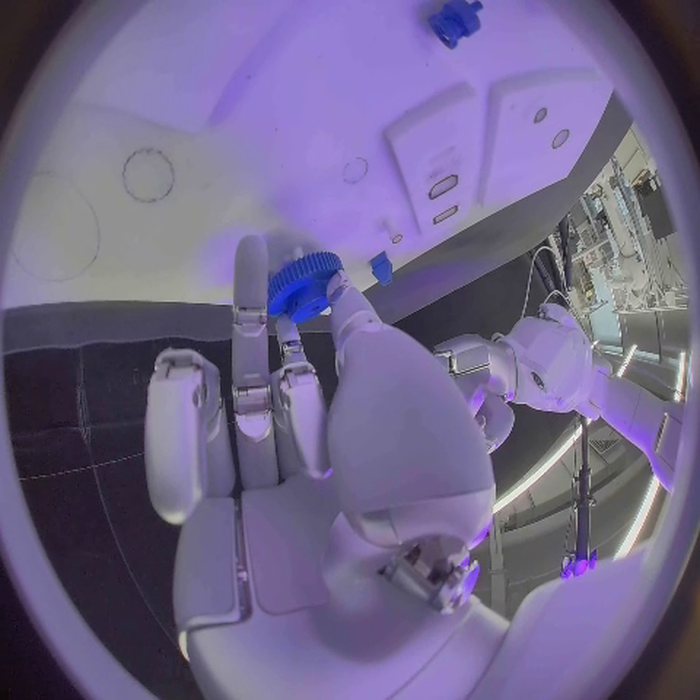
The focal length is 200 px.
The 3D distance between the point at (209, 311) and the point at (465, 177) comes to 23 centimetres.
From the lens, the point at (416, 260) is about 24 centimetres away.
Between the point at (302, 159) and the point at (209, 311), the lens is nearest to the point at (302, 159).
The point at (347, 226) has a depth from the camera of 14 centimetres.
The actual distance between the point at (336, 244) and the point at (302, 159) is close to 8 centimetres.
